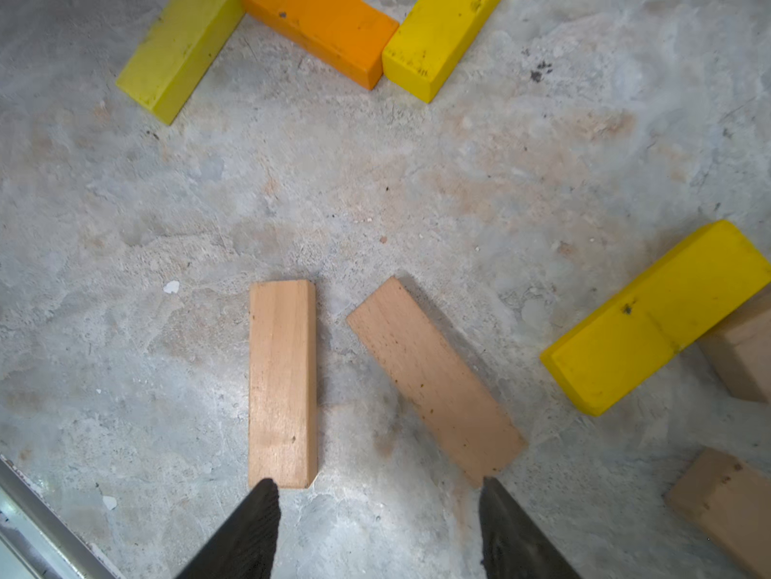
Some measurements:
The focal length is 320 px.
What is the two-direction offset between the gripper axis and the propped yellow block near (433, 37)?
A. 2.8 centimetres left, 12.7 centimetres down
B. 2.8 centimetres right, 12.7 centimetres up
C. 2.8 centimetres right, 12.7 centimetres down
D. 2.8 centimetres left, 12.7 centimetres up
B
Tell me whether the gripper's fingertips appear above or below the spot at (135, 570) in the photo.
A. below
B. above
B
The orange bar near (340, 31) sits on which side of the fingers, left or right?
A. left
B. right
A
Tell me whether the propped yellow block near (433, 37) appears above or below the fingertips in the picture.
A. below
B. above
B
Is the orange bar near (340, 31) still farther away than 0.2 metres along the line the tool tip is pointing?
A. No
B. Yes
A
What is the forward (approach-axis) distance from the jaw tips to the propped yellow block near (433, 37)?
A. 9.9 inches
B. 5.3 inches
B
